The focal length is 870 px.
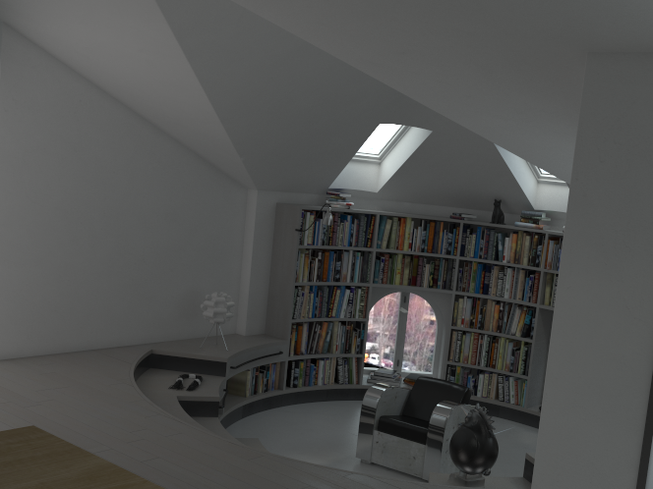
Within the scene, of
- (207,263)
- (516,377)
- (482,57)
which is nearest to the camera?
(482,57)

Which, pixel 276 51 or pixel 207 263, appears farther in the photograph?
pixel 207 263

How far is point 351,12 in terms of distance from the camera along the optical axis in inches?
178

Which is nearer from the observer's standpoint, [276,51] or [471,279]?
[276,51]

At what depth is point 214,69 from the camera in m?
6.30

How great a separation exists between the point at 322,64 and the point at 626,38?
10.7ft

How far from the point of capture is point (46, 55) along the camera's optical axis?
705 centimetres

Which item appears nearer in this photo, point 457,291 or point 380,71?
point 380,71

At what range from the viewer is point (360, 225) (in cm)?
919

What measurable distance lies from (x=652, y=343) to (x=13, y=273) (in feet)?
16.8

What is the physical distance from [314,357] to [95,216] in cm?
276

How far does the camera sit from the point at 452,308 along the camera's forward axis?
9.31 metres

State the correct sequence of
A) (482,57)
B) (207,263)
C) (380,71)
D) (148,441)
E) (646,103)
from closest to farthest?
(646,103) < (482,57) < (380,71) < (148,441) < (207,263)

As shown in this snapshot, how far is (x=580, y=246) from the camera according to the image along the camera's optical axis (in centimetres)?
403

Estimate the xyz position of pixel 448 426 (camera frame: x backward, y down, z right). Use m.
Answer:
(-6.96, 1.47, 0.99)

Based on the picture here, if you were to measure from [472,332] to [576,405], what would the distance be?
17.5 ft

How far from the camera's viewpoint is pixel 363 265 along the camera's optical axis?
9294 millimetres

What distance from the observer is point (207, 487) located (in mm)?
4766

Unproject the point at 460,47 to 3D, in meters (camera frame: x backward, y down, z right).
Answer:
(-4.44, -1.01, 0.69)

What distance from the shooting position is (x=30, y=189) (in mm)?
7099

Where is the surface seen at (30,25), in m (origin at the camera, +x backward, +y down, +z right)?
(-6.61, -1.61, -2.15)

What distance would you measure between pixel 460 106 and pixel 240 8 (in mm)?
1623

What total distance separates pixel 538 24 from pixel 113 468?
8.68ft
